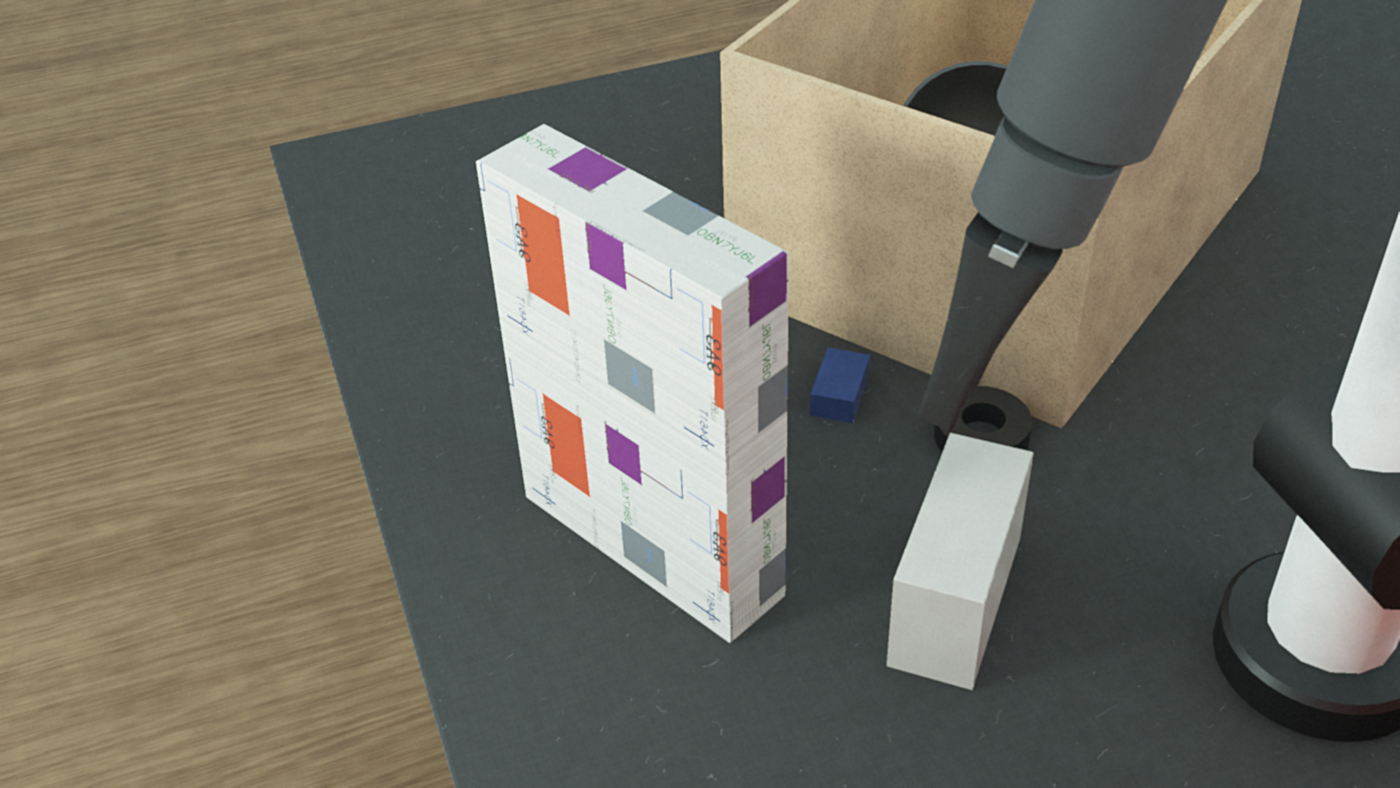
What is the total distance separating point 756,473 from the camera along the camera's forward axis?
92.4 centimetres

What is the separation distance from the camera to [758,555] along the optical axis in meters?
0.974

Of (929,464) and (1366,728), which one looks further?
(929,464)

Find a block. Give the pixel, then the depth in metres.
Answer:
(839, 385), 1.150 metres

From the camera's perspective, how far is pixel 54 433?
230.3 cm

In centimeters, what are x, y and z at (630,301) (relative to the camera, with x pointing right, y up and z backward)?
(-3.9, 5.2, -87.4)

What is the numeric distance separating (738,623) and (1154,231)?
1.443 feet

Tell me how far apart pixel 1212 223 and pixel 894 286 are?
1.070ft

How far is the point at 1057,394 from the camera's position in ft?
3.687

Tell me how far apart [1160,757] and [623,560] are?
364 millimetres

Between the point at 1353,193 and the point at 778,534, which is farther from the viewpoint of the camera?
the point at 1353,193

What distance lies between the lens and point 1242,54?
117.1 cm

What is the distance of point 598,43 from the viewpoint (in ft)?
10.230

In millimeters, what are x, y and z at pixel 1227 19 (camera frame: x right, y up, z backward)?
(445, 316, -1307)

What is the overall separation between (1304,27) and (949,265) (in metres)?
0.682

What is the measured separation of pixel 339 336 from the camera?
4.084 ft

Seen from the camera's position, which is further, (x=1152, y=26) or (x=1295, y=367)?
(x=1295, y=367)

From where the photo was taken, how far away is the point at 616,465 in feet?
3.231
